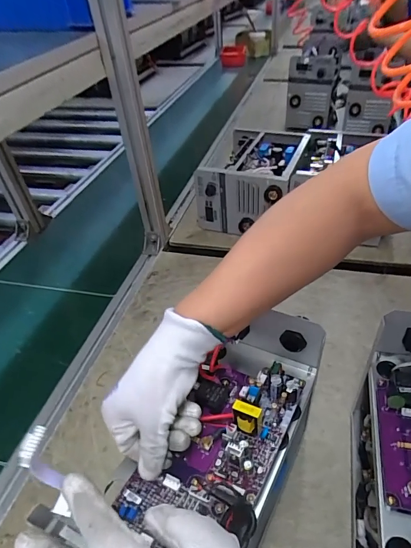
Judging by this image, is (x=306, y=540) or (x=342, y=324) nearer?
(x=306, y=540)

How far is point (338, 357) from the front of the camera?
60.5 centimetres

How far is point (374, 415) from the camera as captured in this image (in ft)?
1.203

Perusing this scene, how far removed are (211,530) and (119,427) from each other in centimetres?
13.4

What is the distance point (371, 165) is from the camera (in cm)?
28.8

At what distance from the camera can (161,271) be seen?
2.714ft

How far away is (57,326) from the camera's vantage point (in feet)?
2.412

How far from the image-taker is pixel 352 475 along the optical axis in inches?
17.29

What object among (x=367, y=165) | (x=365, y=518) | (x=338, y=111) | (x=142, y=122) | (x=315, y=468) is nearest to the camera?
(x=367, y=165)

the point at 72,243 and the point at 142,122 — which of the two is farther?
the point at 72,243

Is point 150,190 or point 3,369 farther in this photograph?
point 150,190

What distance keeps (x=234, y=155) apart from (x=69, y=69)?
42.3 centimetres

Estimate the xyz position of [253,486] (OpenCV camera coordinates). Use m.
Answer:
(0.043, 0.193, 0.300)

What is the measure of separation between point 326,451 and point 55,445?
396mm

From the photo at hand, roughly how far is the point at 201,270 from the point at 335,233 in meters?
0.523

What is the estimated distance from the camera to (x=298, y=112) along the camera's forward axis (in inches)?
54.31

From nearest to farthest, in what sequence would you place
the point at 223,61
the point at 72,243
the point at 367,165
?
the point at 367,165 → the point at 72,243 → the point at 223,61

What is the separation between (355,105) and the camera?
1308 millimetres

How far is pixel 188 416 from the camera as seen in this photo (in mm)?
324

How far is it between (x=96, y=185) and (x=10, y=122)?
0.668 m

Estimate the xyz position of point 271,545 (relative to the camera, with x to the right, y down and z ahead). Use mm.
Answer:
(80, 329, 387)

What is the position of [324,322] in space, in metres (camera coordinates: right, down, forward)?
(0.226, 0.093, 0.664)

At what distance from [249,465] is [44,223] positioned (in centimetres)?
92.9
